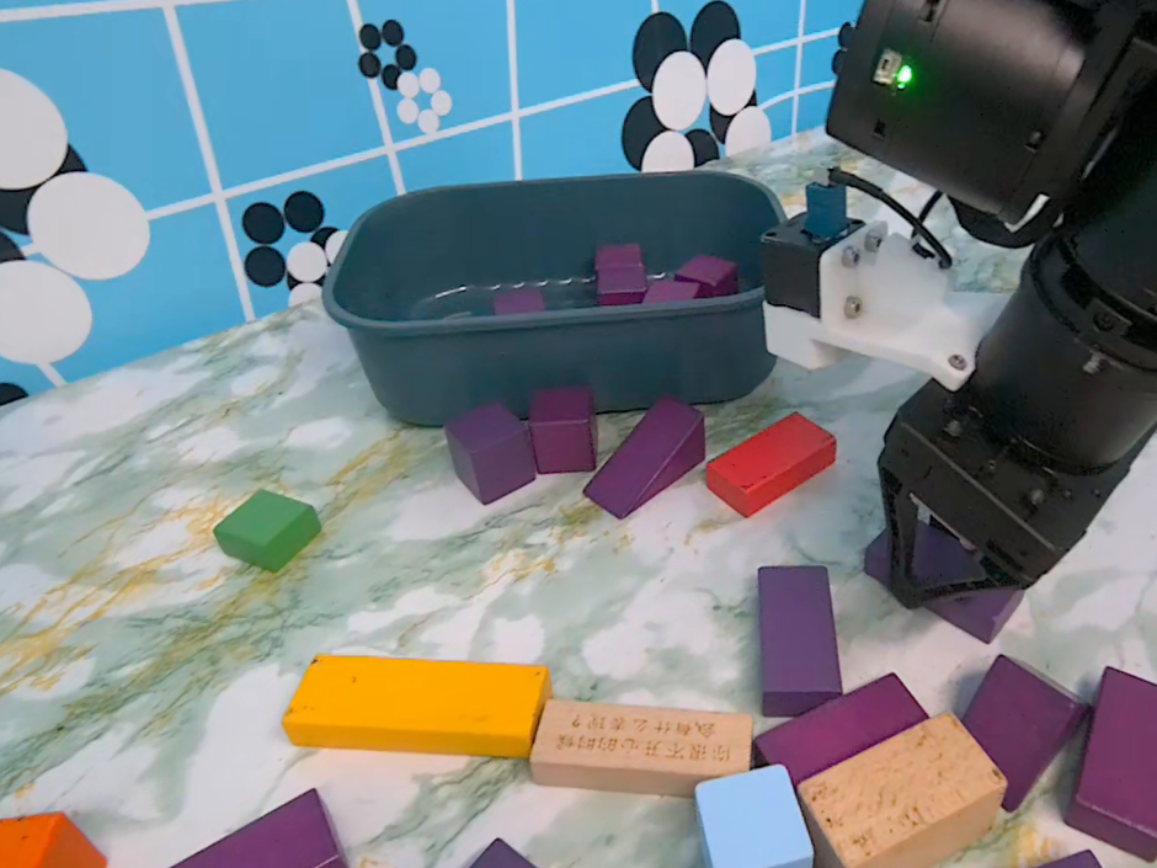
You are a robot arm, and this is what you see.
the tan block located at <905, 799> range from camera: 253 millimeters.
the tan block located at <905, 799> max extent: 63 millimeters.
